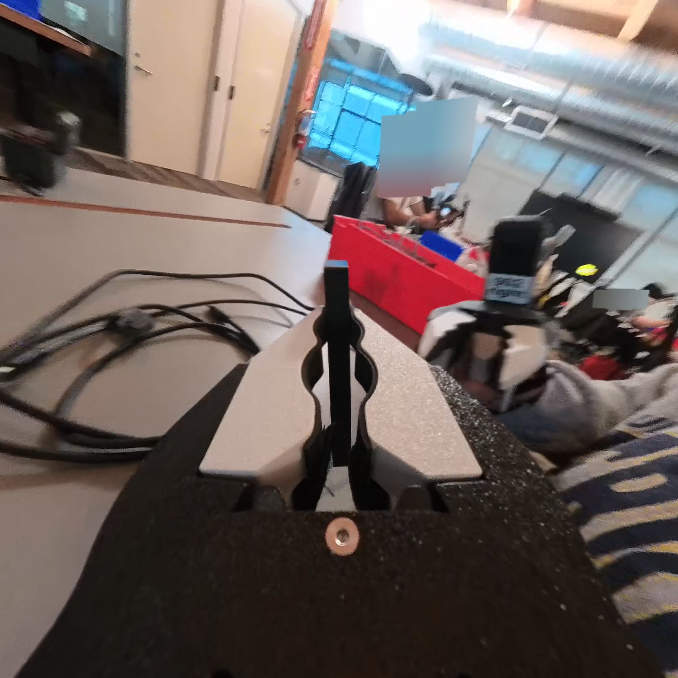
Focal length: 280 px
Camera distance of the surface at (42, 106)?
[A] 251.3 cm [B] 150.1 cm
A
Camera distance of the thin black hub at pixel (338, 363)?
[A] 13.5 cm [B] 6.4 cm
A
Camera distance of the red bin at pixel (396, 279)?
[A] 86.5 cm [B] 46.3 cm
B
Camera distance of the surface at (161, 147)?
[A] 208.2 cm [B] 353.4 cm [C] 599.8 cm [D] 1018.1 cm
B
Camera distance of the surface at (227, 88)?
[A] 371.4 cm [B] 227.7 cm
A
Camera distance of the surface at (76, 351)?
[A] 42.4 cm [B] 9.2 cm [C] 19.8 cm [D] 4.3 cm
C
